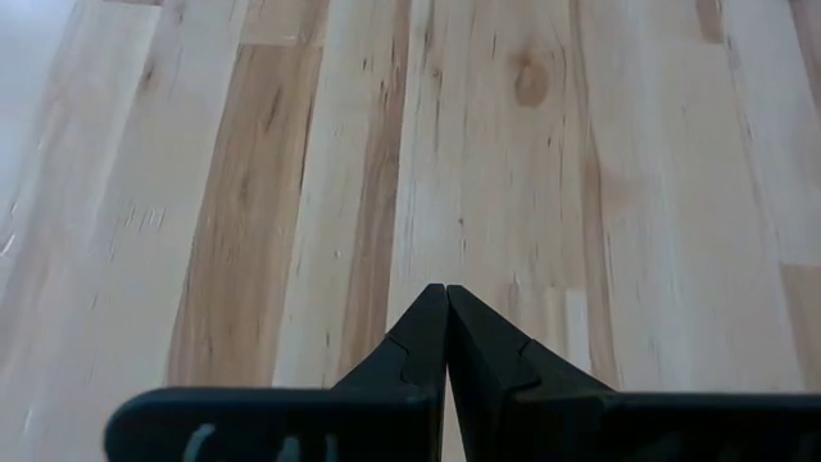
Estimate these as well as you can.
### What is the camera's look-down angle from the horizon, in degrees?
72°.

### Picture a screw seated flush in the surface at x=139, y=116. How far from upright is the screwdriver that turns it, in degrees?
0°.

